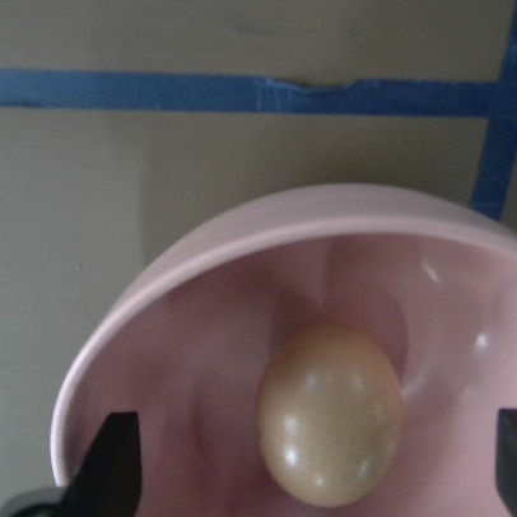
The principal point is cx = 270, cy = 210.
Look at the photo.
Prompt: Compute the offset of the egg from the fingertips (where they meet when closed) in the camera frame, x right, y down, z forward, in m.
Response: 0.004, -0.007, -0.001

